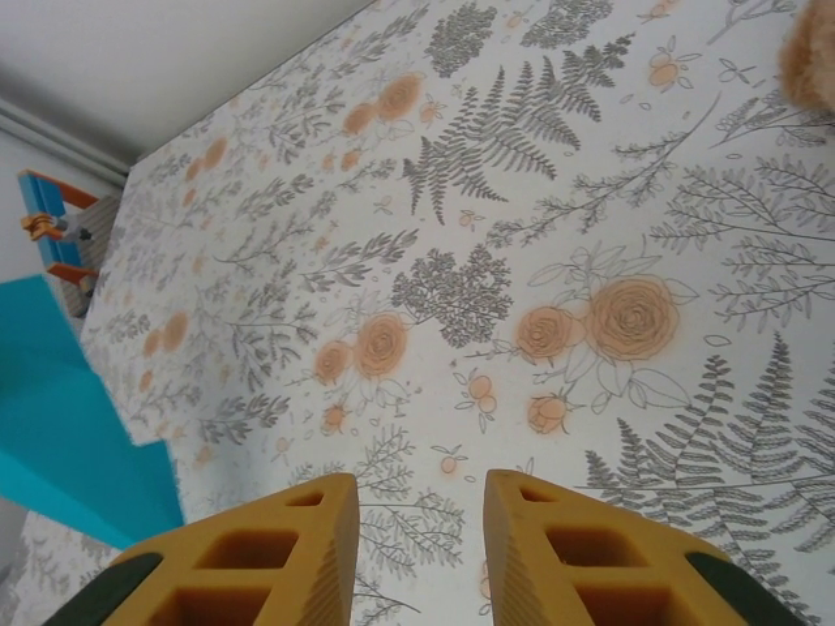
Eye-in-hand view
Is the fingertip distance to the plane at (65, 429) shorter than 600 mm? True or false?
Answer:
True
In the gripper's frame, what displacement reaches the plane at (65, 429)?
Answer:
187 mm left, 103 mm down and 145 mm forward
